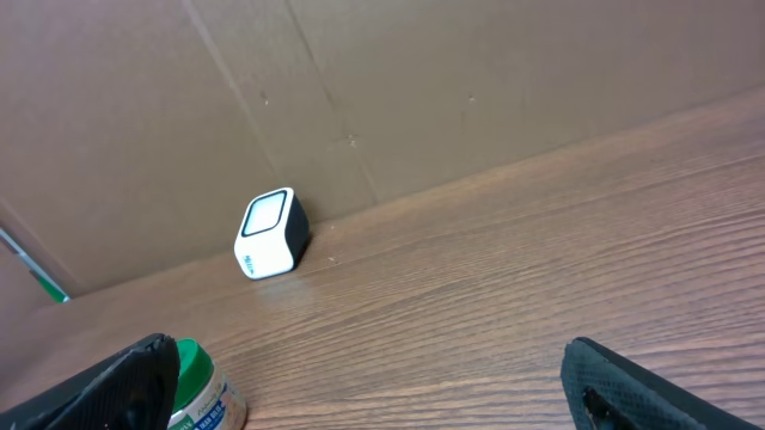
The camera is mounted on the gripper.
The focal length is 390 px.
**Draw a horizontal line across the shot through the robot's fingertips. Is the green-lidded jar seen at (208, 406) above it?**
no

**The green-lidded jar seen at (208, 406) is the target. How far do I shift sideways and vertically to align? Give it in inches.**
left by 5.5 inches, then down by 7.9 inches

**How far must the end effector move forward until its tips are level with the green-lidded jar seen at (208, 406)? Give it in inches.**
about 5.7 inches

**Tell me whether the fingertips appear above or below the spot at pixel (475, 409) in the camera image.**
above

